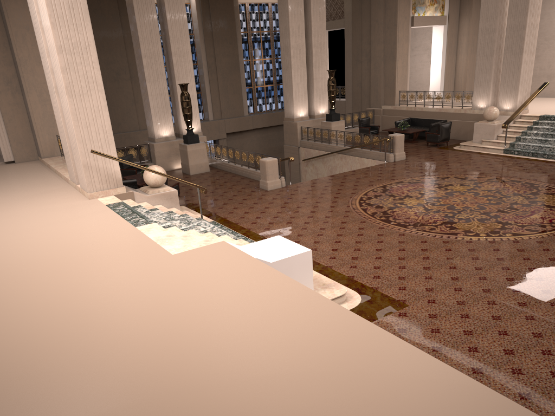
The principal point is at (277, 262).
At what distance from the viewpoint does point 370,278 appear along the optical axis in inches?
295

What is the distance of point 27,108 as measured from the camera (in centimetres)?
1350

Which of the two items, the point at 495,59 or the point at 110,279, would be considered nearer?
the point at 110,279

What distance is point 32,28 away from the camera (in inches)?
506

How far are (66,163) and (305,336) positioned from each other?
27.8 ft

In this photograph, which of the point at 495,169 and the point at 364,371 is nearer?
the point at 364,371

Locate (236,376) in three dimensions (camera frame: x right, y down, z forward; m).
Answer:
(-0.32, 0.89, 3.76)

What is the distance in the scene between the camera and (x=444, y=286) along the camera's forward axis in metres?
7.04

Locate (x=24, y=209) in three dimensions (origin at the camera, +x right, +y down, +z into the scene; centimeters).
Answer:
(-481, -102, 908)

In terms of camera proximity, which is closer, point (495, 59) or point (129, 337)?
point (129, 337)

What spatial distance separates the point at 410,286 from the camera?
7130mm

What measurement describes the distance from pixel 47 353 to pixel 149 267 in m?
1.92

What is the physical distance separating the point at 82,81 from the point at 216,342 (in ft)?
22.2

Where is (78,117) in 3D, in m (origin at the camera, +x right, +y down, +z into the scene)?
(-3.71, -2.70, 8.90)

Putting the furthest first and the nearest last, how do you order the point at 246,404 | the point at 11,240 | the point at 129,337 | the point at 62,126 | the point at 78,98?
the point at 62,126 → the point at 78,98 → the point at 11,240 → the point at 129,337 → the point at 246,404

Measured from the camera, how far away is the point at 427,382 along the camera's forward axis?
3529mm

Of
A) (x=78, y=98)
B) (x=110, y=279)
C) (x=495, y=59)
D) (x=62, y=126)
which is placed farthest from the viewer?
(x=495, y=59)

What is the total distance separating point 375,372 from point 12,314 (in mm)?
3807

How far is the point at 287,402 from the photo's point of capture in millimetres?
3425

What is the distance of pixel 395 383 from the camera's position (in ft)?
11.6

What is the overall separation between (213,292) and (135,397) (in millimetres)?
1767

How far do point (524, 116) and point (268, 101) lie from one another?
46.2 ft

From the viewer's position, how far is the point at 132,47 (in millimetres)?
21242
